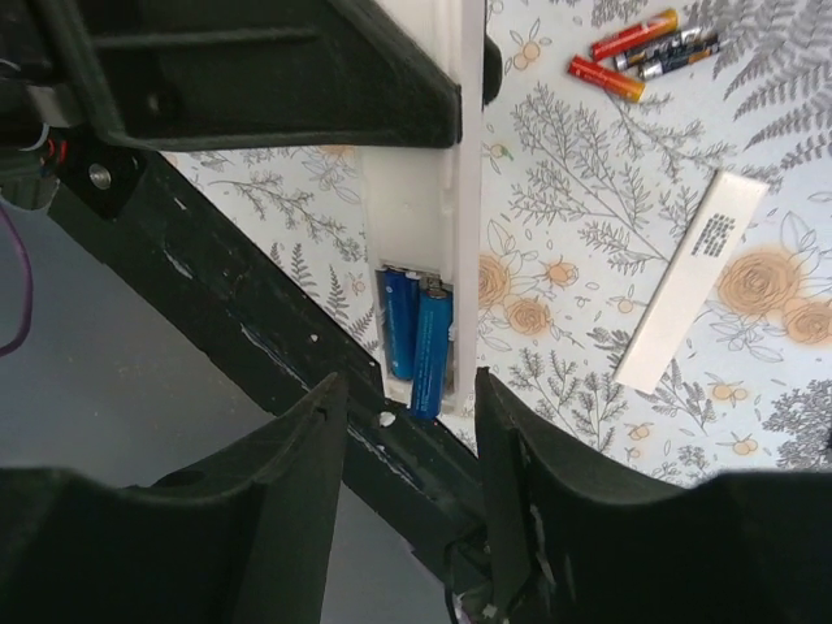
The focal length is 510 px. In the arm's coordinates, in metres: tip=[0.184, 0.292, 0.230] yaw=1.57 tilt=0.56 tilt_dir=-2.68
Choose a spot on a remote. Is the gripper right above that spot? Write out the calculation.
Remote: pixel (416, 221)
Going straight down, the gripper lands at: (422, 366)
Error right in the image ≈ 0.001 m
Error up in the image ≈ 0.046 m
Image right, in the arm's axes = (cos(yaw), sin(yaw)) = (cos(1.57), sin(1.57)) = (0.001, 1.000)
Image up, in the arm's axes = (-sin(yaw), cos(yaw)) = (-1.000, 0.001)
Move = error right × image right + error up × image up = 0.001 × (0.001, 1.000) + 0.046 × (-1.000, 0.001) = (-0.046, 0.001) m
Target = tip + move = (0.184, 0.292) + (-0.046, 0.001) = (0.138, 0.293) m
Length of the move = √((-0.046)² + 0.001²) = 0.046 m
Lined up (within 0.02 m)? 0.046 ≥ 0.02, so no
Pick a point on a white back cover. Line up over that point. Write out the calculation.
White back cover: pixel (689, 280)
Going straight down, the gripper lands at: (422, 366)
Error right in the image ≈ 0.117 m
Error up in the image ≈ -0.022 m, after correcting for the viewing angle (in raw pixels, the point is above the landing spot)
Image right, in the arm's axes = (cos(yaw), sin(yaw)) = (cos(1.57), sin(1.57)) = (0.001, 1.000)
Image up, in the arm's axes = (-sin(yaw), cos(yaw)) = (-1.000, 0.001)
Move = error right × image right + error up × image up = 0.117 × (0.001, 1.000) + (-0.022) × (-1.000, 0.001) = (0.022, 0.117) m
Target = tip + move = (0.184, 0.292) + (0.022, 0.117) = (0.206, 0.409) m
Length of the move = √(0.022² + 0.117²) = 0.119 m
Lined up already (within 0.02 m)? 0.119 ≥ 0.02, so no
